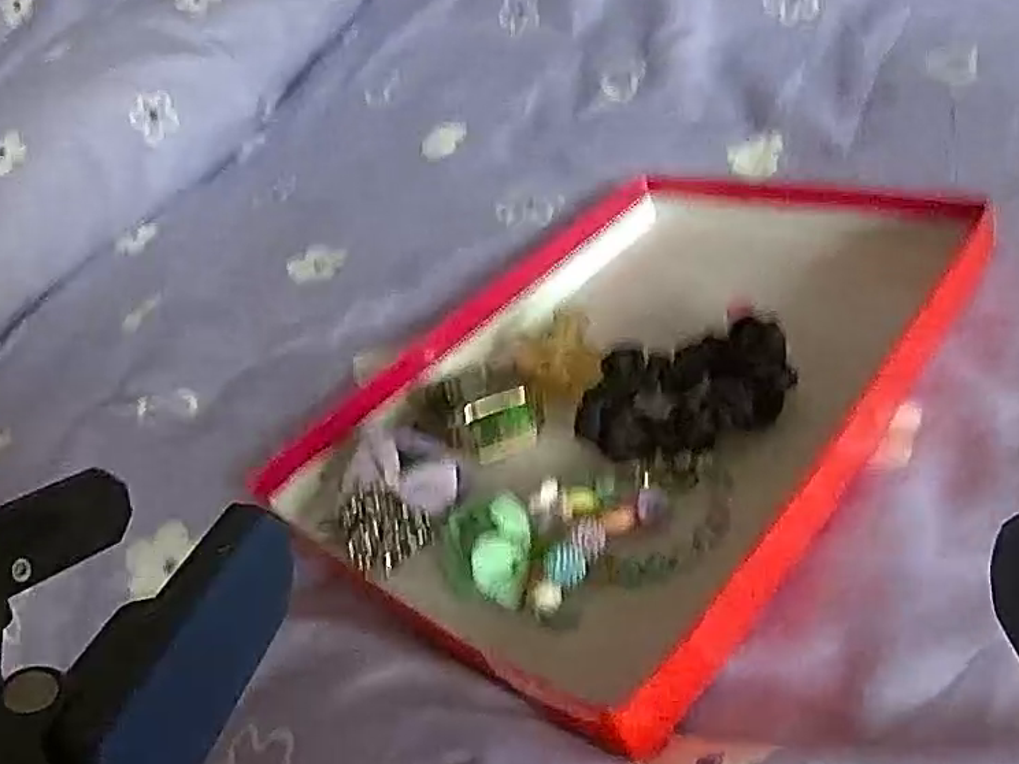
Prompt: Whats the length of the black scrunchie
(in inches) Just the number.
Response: 3.3

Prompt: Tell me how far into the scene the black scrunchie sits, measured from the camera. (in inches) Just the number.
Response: 12.8

